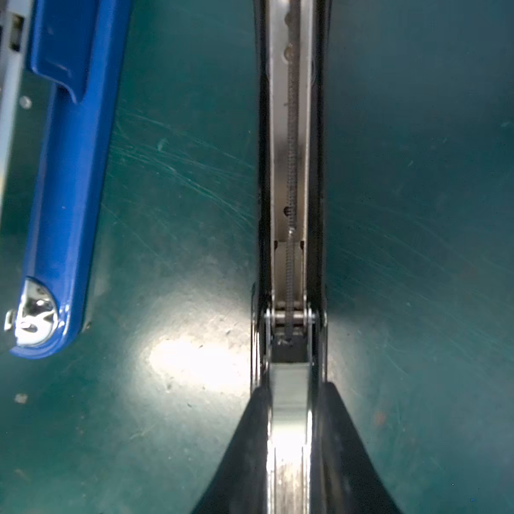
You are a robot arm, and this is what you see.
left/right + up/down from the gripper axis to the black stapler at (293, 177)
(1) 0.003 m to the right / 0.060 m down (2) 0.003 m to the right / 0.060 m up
2
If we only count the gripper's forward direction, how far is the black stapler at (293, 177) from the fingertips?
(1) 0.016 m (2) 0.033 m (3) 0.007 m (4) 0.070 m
2
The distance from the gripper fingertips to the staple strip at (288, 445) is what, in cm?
1.2 cm
